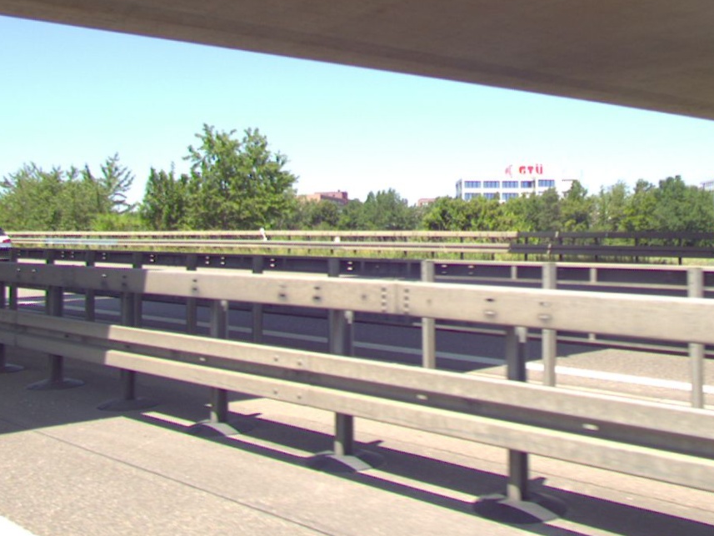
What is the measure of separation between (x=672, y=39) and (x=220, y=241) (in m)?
29.6

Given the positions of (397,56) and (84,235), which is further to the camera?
(84,235)

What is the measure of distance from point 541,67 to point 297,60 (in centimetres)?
594

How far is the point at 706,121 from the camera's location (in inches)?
1100

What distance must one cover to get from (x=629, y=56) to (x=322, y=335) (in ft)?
36.5

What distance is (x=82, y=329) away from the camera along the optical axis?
13.3 m

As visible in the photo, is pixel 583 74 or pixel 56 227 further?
pixel 56 227

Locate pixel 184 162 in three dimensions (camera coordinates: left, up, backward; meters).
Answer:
(8.93, 5.36, -43.80)

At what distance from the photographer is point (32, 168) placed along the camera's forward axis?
62.0 metres

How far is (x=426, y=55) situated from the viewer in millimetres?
18636

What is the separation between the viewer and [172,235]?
4152 cm

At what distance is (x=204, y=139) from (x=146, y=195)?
6.70 meters

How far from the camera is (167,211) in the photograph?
1809 inches

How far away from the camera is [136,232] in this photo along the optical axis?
47.9 m

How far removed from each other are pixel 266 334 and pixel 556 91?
13846 mm

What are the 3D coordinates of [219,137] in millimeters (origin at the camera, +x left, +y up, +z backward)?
(6932, 6472, -42572)

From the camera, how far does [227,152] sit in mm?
41560

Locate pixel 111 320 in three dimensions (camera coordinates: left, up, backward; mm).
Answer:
(4095, -843, -14347)

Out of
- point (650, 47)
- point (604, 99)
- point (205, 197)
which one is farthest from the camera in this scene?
point (205, 197)

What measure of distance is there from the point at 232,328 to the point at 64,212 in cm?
4589

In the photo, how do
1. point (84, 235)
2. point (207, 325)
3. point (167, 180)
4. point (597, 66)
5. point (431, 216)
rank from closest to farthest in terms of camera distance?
1. point (207, 325)
2. point (597, 66)
3. point (431, 216)
4. point (167, 180)
5. point (84, 235)

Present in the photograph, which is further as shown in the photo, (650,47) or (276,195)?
(276,195)

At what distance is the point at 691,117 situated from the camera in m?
27.2
